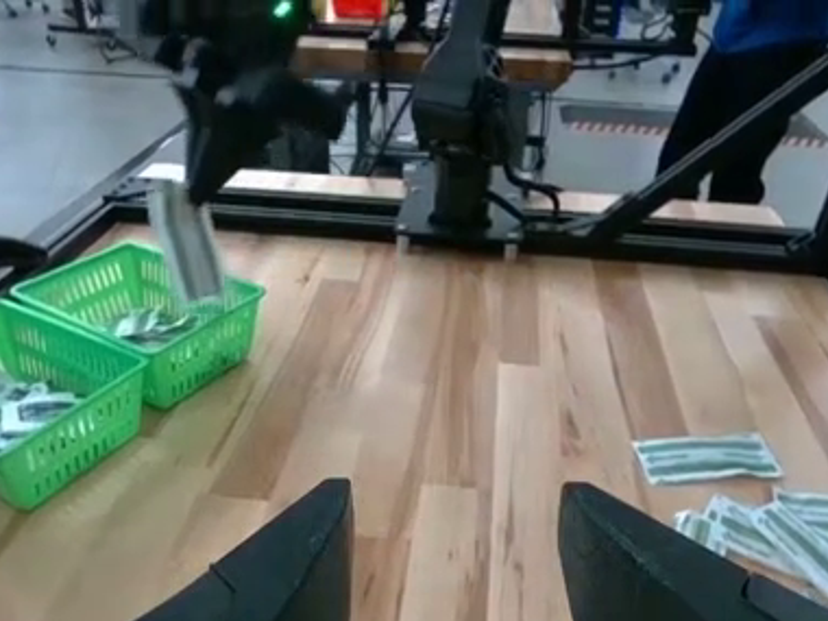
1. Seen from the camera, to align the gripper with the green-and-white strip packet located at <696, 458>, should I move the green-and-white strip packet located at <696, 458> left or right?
Left
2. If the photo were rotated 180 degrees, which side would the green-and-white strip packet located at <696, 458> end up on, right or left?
Left
